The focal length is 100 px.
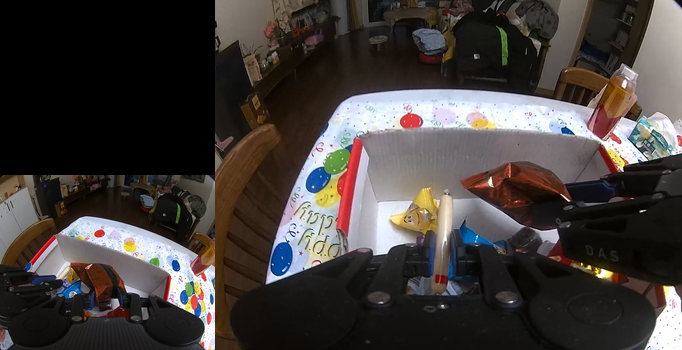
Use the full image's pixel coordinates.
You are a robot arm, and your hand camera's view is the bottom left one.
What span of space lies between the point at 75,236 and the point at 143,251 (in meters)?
0.265

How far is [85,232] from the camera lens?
38.8cm

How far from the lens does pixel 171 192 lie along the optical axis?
227.5 centimetres

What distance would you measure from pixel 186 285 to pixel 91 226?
1.453 ft

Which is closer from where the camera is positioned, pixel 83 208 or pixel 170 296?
pixel 170 296

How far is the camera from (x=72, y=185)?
6.704 ft

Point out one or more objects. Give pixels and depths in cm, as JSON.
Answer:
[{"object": "balloon-print birthday cloth", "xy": [154, 250], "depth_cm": 33.5}, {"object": "open white cardboard box", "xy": [102, 257], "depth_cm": 21.7}]

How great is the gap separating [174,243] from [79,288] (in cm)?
41.6

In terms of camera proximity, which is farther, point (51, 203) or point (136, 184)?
point (136, 184)

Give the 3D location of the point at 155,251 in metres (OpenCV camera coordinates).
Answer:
(0.180, -0.049, 0.333)

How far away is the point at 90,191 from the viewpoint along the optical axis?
249.2cm

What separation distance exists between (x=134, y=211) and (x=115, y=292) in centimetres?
224.0

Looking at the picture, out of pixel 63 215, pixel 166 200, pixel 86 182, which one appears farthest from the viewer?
pixel 86 182

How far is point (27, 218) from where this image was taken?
3.944 ft

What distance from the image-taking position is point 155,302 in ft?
0.242

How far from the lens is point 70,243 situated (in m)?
0.227

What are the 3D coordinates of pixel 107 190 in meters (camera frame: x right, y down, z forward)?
(0.037, -2.694, 2.953)

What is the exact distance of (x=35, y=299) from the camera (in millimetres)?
92
